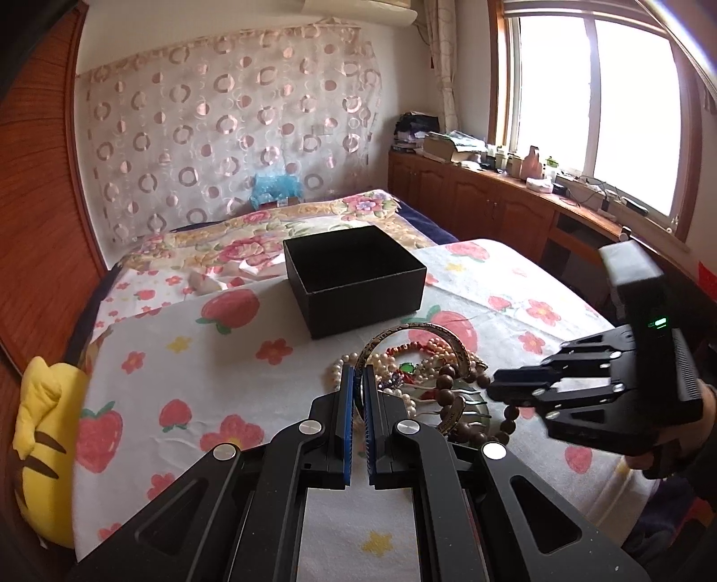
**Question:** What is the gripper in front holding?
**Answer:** A ring-shaped bangle

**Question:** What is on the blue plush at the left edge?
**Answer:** The plush at the left edge is yellow, not blue, and it has dark brown stripes.

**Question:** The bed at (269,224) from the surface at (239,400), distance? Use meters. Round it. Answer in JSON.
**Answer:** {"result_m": 1.2}

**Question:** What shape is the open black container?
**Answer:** A square box

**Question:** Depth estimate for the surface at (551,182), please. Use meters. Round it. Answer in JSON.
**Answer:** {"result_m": 1.1}

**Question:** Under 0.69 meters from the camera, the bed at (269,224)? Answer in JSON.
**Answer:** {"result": false}

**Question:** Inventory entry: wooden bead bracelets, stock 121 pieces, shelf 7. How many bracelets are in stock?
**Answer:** There are 121 pieces in stock.

